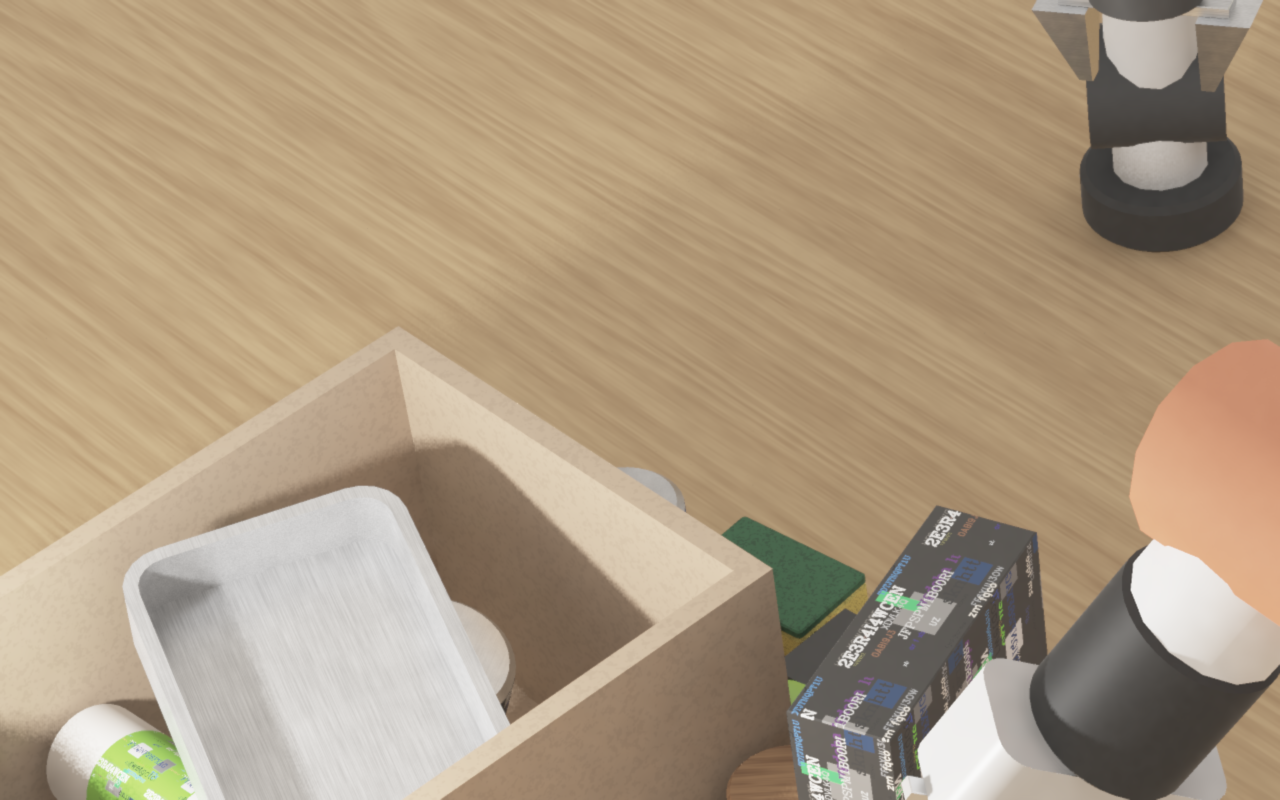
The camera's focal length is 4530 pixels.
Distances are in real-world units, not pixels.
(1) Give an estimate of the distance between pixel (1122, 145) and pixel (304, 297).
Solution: Around 0.52 meters.
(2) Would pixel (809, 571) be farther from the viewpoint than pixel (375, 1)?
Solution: nope
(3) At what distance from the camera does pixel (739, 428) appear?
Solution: I'd estimate 2.70 meters.
